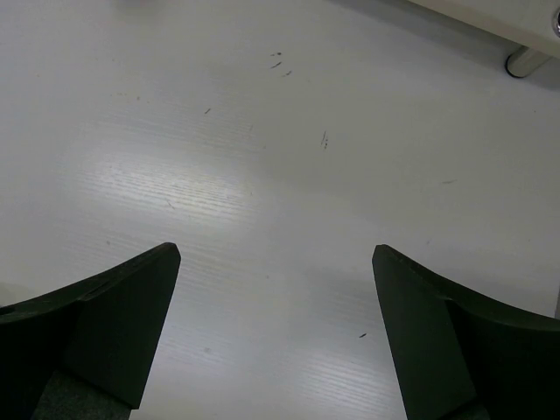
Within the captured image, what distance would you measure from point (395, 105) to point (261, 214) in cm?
16.4

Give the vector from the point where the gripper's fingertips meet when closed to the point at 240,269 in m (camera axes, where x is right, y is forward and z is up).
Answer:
(-0.039, 0.174, -0.039)

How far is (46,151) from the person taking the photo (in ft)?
1.12

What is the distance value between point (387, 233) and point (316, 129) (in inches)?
4.61

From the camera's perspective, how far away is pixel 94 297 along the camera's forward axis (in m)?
0.09

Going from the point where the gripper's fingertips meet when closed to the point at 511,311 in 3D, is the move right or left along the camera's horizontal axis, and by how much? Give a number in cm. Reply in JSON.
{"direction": "right", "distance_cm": 5.8}

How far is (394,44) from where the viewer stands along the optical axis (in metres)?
0.33

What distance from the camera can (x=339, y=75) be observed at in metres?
0.33

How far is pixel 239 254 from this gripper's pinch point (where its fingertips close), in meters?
0.18

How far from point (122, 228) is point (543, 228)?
0.39m

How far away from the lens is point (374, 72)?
326 millimetres

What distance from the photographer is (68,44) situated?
1.145 ft

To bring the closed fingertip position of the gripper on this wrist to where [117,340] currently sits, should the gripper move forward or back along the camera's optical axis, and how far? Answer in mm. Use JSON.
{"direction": "back", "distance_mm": 51}

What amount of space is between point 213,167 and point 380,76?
0.18 metres

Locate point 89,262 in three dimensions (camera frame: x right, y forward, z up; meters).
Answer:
(-0.194, 0.333, -0.053)

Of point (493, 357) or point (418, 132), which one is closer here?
point (493, 357)

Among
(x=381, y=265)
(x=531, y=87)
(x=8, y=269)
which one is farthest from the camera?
(x=8, y=269)

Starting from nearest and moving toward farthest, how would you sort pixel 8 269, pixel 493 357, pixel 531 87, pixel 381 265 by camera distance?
pixel 493 357 → pixel 381 265 → pixel 531 87 → pixel 8 269

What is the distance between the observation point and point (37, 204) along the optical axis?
0.34m

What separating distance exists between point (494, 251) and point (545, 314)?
0.230 ft

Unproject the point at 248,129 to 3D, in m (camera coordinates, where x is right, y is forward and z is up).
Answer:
(-0.038, 0.331, 0.075)

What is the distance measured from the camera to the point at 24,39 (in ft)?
1.16

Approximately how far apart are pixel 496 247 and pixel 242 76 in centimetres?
28.7

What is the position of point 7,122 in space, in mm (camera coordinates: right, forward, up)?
(-287, 348, 88)

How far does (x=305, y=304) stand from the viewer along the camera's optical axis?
31.7cm

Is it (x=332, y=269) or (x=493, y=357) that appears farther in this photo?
(x=332, y=269)

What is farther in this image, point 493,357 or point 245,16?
point 245,16
